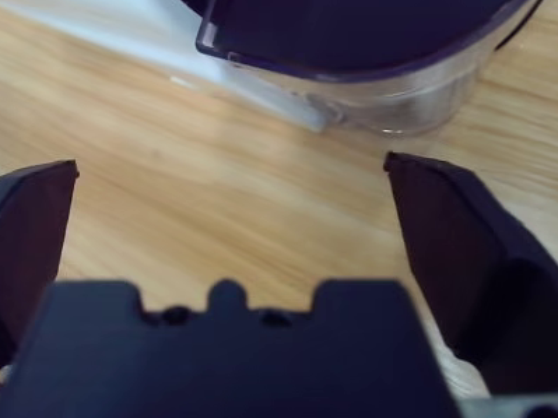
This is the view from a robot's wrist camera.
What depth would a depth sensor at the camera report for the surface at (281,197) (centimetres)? 27.5 cm
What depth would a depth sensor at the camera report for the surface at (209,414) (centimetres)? 4.5 cm
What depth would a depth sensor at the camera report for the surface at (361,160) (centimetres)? 25.8 cm
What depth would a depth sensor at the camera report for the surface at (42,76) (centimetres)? 34.3 cm
